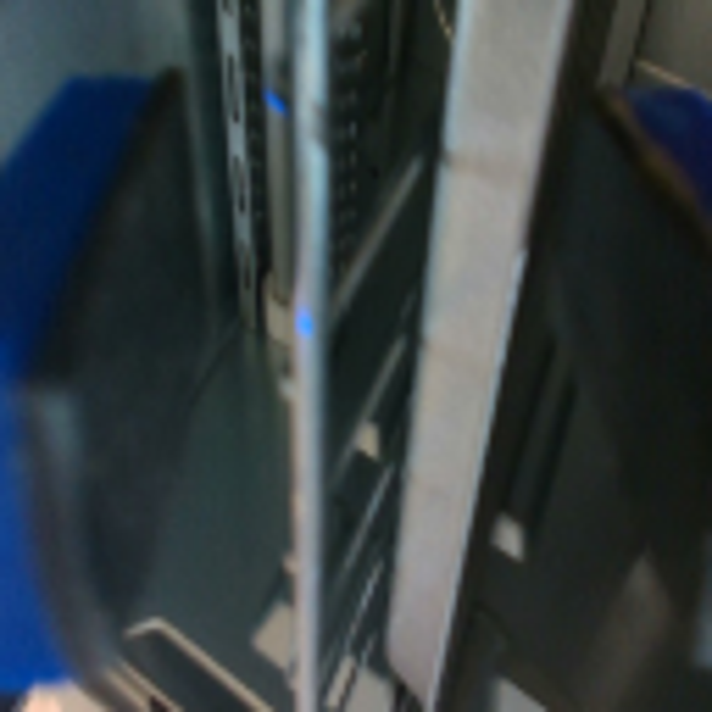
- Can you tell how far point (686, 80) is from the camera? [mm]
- 273 millimetres
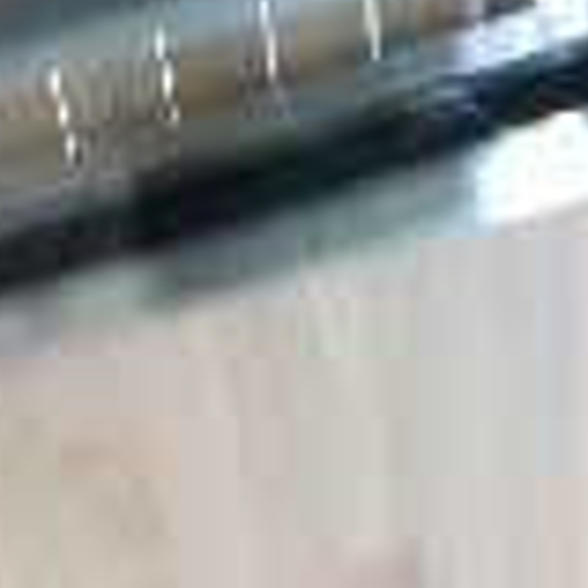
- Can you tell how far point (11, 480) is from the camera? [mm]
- 328 millimetres
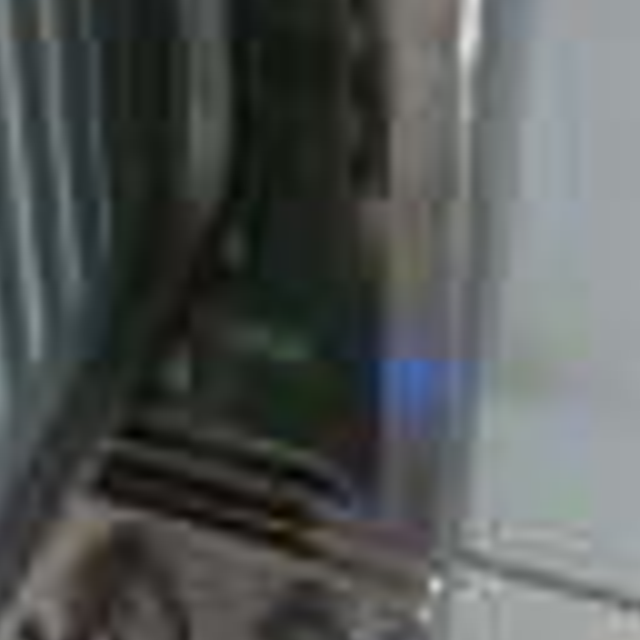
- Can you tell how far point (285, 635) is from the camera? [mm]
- 368 millimetres
